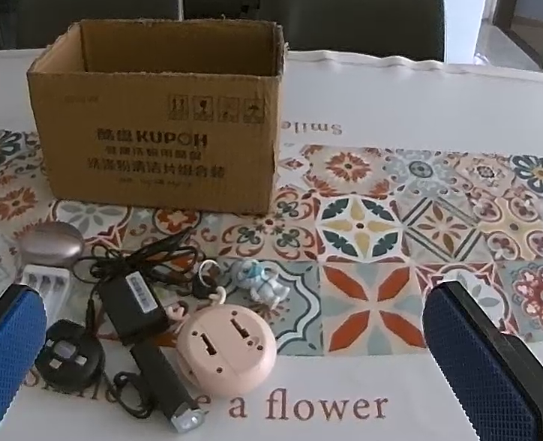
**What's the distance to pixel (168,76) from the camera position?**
Around 0.354 metres

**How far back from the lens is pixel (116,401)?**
Around 0.311 metres

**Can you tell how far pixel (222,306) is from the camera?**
Around 0.341 metres

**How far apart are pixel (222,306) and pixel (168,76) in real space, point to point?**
Around 0.186 metres

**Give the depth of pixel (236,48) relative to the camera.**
Around 0.482 metres

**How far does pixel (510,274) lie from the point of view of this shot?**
Around 0.418 metres

